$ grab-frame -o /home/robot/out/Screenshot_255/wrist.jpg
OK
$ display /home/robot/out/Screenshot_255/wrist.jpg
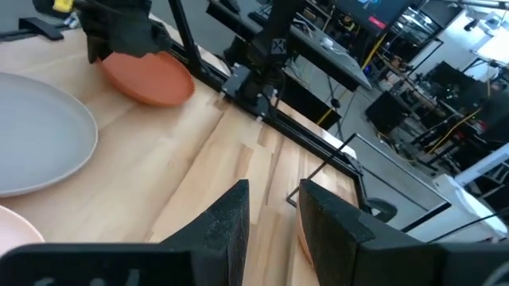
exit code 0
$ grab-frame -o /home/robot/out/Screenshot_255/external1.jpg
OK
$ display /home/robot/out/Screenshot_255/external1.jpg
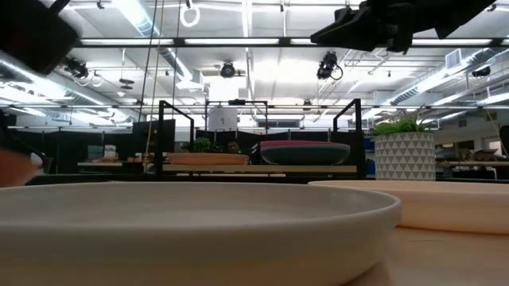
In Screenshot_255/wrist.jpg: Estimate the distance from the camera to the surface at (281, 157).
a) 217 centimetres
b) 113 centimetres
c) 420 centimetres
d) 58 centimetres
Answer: d
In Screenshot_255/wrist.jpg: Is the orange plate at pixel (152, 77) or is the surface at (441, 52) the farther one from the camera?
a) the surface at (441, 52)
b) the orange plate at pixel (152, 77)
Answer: a
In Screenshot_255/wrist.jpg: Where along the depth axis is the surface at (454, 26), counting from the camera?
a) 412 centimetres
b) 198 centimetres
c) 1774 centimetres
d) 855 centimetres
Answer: a
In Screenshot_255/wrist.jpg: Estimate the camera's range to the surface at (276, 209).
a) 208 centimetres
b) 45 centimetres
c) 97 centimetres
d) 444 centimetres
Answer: b
